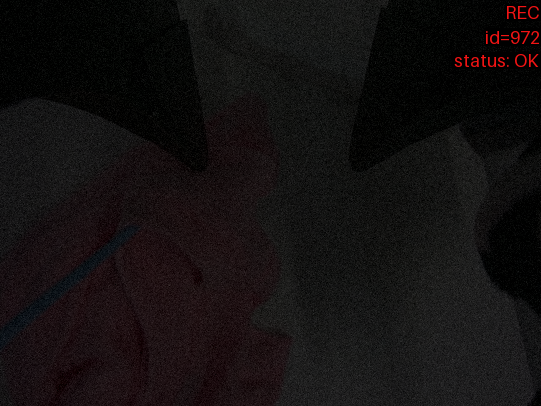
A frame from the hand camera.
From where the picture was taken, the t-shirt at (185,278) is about 14.7 centimeters away.
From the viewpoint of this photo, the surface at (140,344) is 14.3 centimeters away.
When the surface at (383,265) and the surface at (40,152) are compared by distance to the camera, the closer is the surface at (40,152).
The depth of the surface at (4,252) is 15.3 centimeters.
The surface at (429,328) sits 31.6 centimeters from the camera.
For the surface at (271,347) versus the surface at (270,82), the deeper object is the surface at (270,82).
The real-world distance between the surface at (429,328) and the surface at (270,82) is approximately 27.4 centimeters.
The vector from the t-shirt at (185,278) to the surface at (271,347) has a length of 9.2 centimeters.
